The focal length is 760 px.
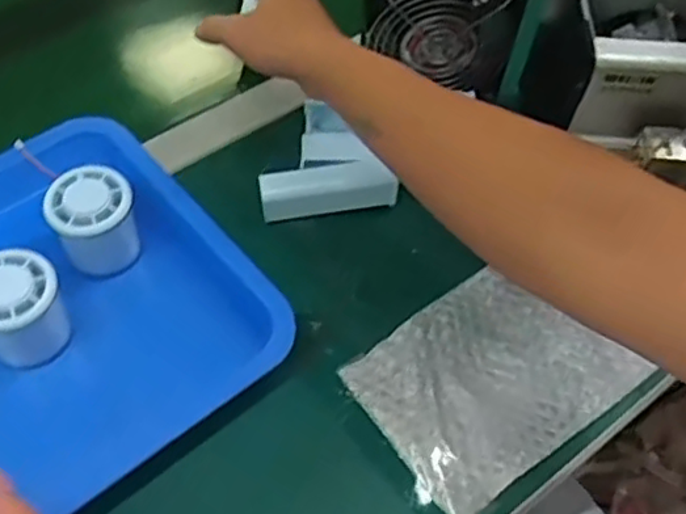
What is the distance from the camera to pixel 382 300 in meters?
0.542

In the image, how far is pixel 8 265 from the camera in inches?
18.33

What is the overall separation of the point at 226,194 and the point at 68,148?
0.405 feet

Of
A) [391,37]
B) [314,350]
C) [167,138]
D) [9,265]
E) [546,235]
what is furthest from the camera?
[167,138]

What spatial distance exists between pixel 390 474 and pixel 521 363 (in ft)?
0.391

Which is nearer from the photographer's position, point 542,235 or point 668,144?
point 542,235

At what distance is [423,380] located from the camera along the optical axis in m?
0.501

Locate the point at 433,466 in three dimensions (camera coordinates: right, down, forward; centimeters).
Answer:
(5.6, 12.9, 47.1)

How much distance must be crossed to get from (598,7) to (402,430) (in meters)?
0.326

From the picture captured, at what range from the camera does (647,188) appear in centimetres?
40.1

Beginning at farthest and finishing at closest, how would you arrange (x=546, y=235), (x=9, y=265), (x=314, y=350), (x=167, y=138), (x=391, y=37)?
(x=167, y=138) > (x=391, y=37) > (x=314, y=350) > (x=9, y=265) > (x=546, y=235)

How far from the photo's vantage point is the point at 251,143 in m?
0.598

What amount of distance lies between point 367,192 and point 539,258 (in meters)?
0.169

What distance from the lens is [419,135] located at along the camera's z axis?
1.533ft

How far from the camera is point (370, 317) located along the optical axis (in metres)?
0.532

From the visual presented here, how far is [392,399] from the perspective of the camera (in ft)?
1.622

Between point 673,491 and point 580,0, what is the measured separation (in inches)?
36.06

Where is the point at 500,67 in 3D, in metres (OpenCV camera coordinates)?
(0.128, -0.155, 0.625)

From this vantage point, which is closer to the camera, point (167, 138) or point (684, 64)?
point (684, 64)

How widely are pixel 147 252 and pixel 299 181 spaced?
4.84 inches

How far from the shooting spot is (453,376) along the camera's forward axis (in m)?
0.505

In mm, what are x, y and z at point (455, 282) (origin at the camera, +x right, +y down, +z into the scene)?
(81, 18, 546)

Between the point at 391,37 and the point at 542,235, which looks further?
the point at 391,37
